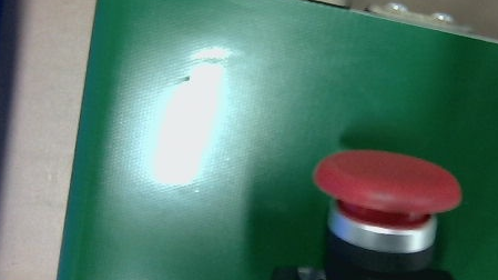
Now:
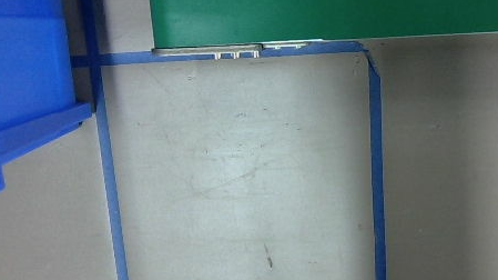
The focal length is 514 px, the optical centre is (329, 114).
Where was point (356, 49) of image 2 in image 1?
out of view
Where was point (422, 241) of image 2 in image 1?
out of view
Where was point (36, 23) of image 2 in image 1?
out of view
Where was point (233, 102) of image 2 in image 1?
out of view
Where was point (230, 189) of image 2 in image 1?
out of view
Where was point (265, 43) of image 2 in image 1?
out of view
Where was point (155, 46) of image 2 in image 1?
out of view
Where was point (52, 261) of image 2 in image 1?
out of view
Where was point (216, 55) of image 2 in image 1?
out of view
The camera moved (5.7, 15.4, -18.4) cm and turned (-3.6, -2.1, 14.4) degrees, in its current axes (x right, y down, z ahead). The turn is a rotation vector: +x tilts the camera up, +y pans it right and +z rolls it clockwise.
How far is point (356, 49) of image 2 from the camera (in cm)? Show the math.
In image 1: out of view, so can't triangulate
Estimated depth ≈ 43.8 cm
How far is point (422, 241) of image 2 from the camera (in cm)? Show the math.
In image 1: out of view, so can't triangulate
Estimated depth ≈ 47.2 cm
